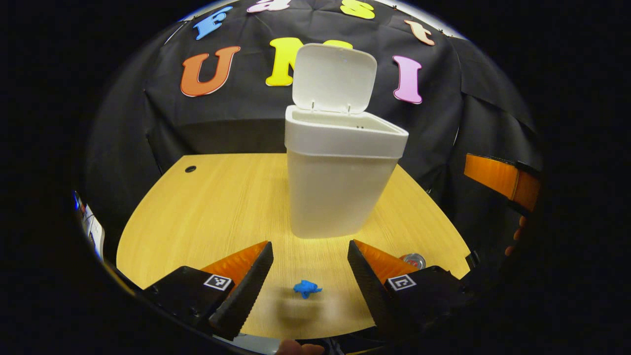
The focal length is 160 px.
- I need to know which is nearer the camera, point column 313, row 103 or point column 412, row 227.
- point column 313, row 103
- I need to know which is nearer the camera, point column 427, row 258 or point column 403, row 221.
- point column 427, row 258
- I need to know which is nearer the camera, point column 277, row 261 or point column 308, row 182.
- point column 308, row 182
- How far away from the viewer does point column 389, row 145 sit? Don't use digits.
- one hundred eighty millimetres
